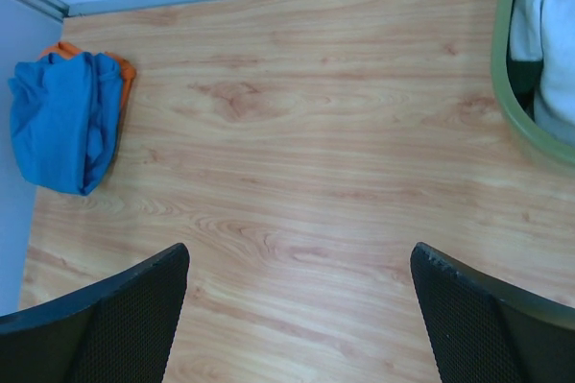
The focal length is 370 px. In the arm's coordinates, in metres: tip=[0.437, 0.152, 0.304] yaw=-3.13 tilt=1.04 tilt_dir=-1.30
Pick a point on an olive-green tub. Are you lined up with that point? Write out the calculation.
Olive-green tub: pixel (509, 100)
Where the gripper would land if it went straight down: (410, 250)
Error right in the image ~ 0.089 m
Error up in the image ~ 0.092 m
Image right, in the arm's axes = (cos(yaw), sin(yaw)) = (cos(-3.13), sin(-3.13)) = (-1.000, -0.012)
Image up, in the arm's axes = (-sin(yaw), cos(yaw)) = (0.012, -1.000)
Move = error right * image right + error up * image up = 0.089 * (-1.000, -0.012) + 0.092 * (0.012, -1.000) = (-0.088, -0.093) m
New position = tip + move = (0.437, 0.152) + (-0.088, -0.093) = (0.349, 0.059) m
Distance to move = sqrt((-0.088)**2 + (-0.093)**2) = 0.128 m
Lined up (within 0.02 m)? 0.128 >= 0.02, so no
